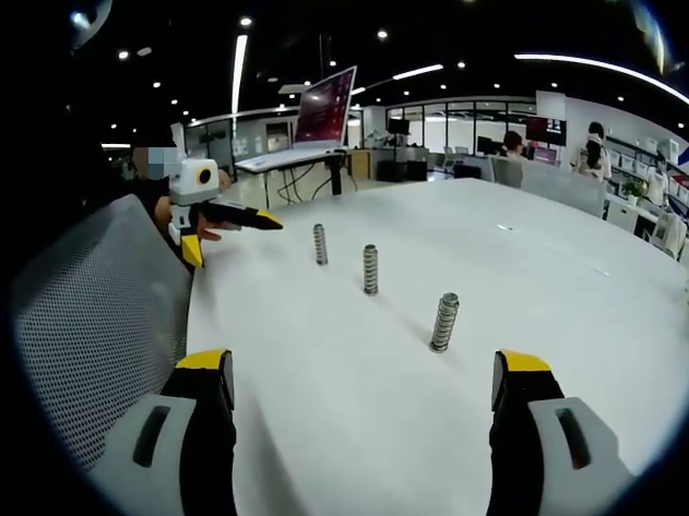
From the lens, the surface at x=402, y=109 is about five hundred nineteen centimetres away.
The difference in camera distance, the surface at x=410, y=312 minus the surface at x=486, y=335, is five centimetres.
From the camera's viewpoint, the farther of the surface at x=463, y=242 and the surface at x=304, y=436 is the surface at x=463, y=242.
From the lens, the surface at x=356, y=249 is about thirty-seven centimetres away.
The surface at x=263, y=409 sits fourteen centimetres from the camera.
